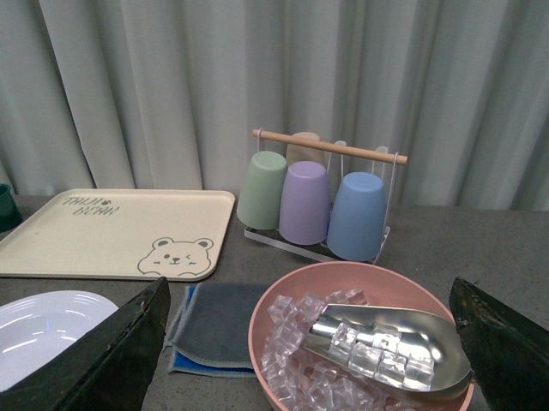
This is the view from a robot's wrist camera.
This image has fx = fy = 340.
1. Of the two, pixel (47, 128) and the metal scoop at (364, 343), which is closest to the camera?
The metal scoop at (364, 343).
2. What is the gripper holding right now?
Nothing.
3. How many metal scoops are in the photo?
One.
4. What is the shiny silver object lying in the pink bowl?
It is a metal scoop.
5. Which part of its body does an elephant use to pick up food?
An elephant uses its trunk to pick up food.
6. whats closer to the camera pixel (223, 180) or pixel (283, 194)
Pixel (283, 194).
